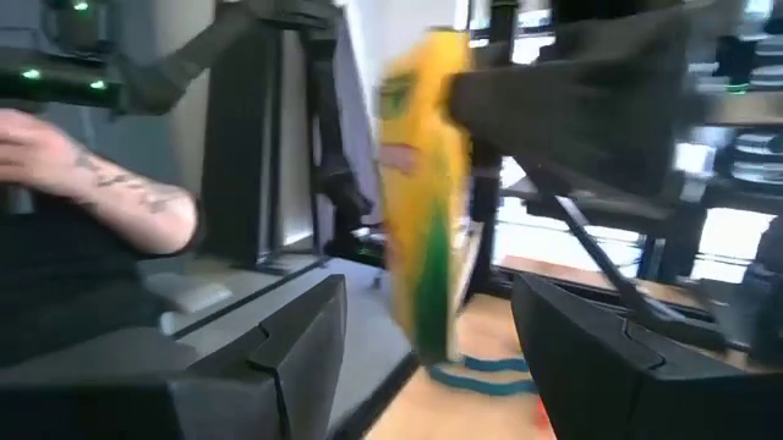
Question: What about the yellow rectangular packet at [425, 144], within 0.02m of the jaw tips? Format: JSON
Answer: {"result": false}

